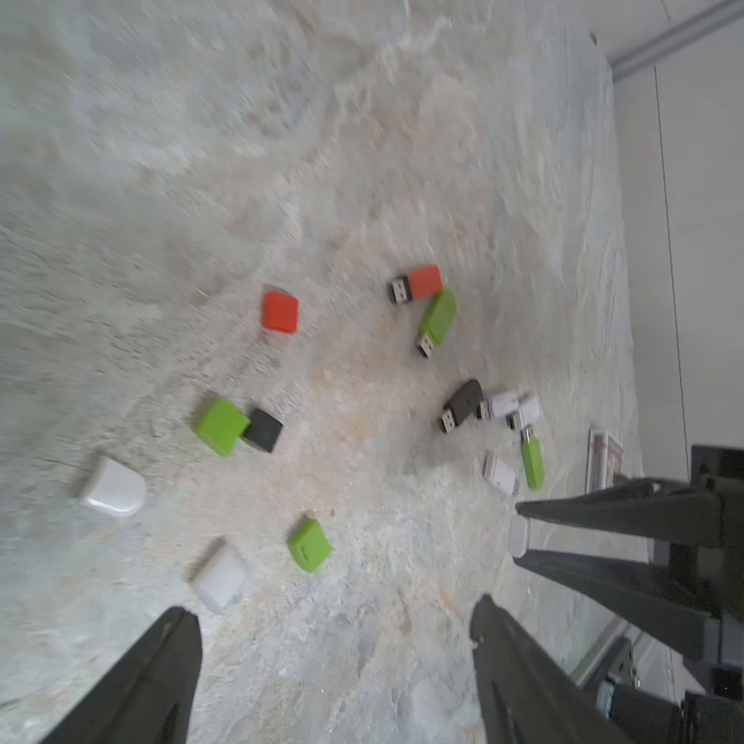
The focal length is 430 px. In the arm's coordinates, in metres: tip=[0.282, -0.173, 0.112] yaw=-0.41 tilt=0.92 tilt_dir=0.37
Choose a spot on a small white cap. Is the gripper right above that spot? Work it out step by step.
Small white cap: pixel (114, 493)
Spot straight below the gripper: (165, 543)
Offset right in the image ≈ -0.020 m
Offset up in the image ≈ 0.019 m
Image right, in the arm's axes = (cos(yaw), sin(yaw)) = (cos(-0.41), sin(-0.41)) = (0.917, -0.399)
Image up, in the arm's axes = (-sin(yaw), cos(yaw)) = (0.399, 0.917)
Move = offset right × image right + offset up × image up = -0.020 × (0.917, -0.399) + 0.019 × (0.399, 0.917) = (-0.011, 0.025) m
Goal = tip + move = (0.282, -0.173) + (-0.011, 0.025) = (0.271, -0.148) m
Length of the move = √((-0.011)² + 0.025²) = 0.027 m
Lined up (within 0.02 m)? 0.027 ≥ 0.02, so no
